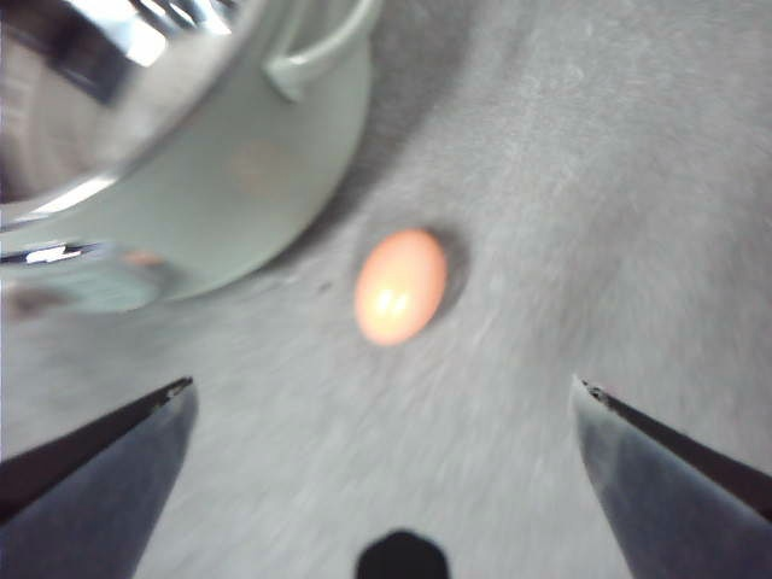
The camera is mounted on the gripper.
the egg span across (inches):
1.7
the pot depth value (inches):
9.0
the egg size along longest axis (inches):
2.4
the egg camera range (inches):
10.3
